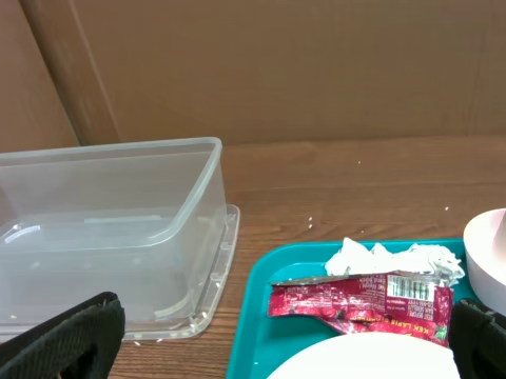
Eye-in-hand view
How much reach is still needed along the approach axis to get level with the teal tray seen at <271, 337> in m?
About 0.127 m
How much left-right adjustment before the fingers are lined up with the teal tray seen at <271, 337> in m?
Left: 0.013 m
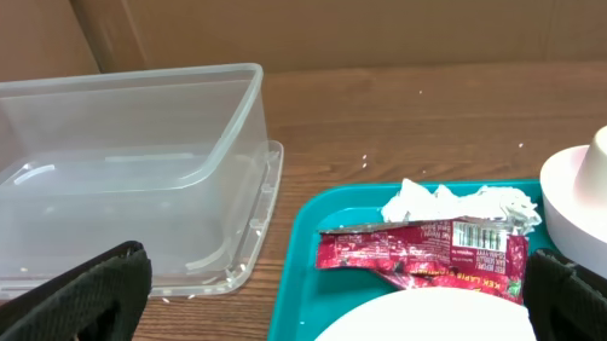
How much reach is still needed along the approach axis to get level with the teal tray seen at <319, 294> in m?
About 0.125 m
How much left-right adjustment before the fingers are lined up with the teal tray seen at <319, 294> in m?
Left: 0.013 m
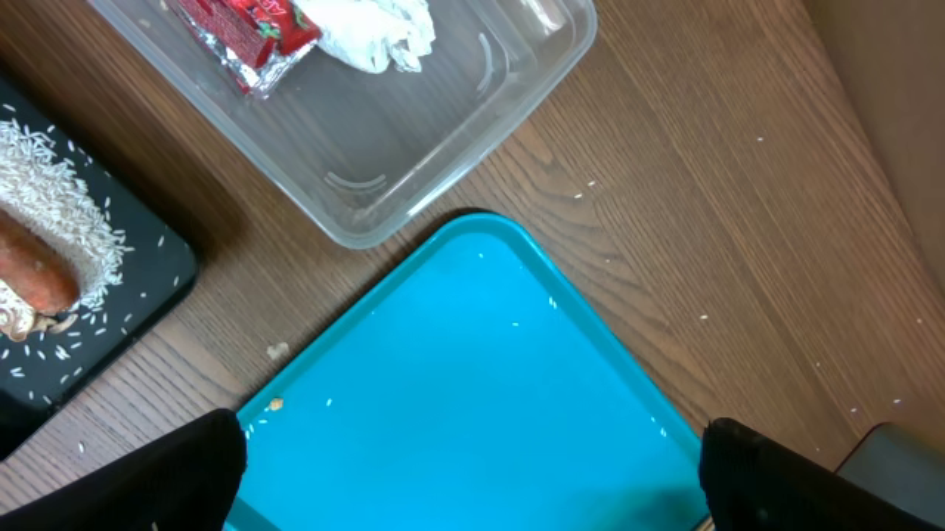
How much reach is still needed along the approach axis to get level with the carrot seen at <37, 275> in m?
About 0.175 m
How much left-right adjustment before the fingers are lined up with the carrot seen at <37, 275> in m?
Left: 0.255 m
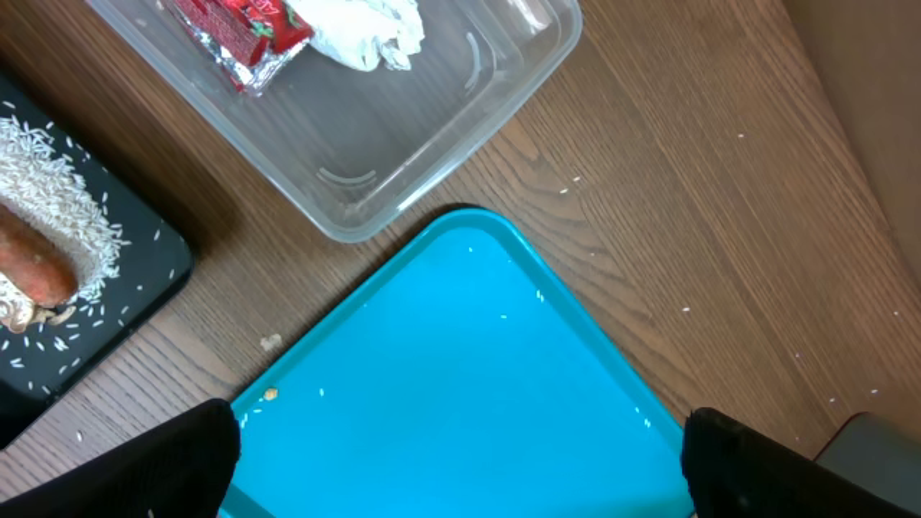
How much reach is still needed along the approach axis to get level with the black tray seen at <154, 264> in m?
About 0.196 m
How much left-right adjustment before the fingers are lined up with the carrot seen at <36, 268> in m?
Left: 0.254 m
